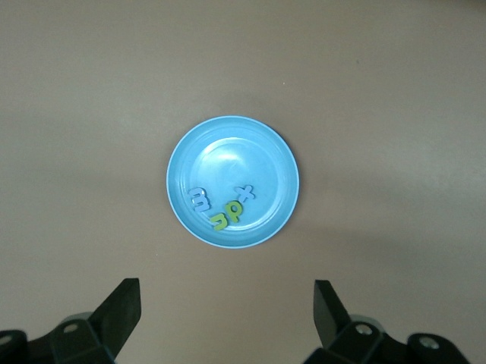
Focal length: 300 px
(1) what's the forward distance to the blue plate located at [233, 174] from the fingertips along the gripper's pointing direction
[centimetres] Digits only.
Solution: 30.2
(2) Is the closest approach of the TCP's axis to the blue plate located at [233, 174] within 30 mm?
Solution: No.
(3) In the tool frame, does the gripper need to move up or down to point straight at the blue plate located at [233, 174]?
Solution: up
